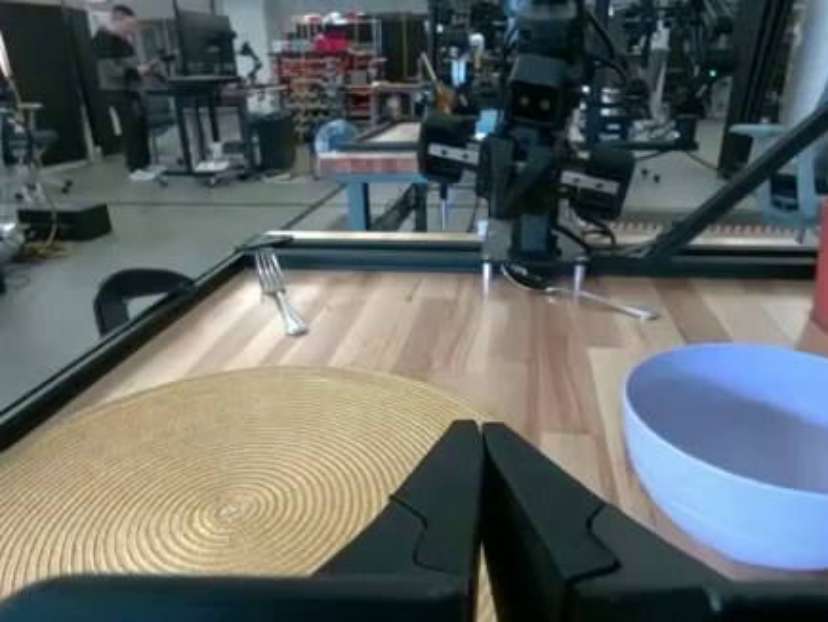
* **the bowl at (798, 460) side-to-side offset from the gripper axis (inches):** right: 8
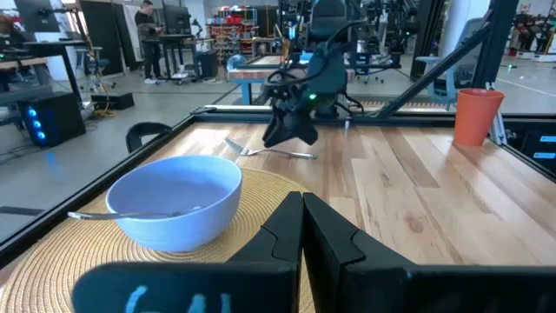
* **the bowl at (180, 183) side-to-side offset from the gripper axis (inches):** left: 6
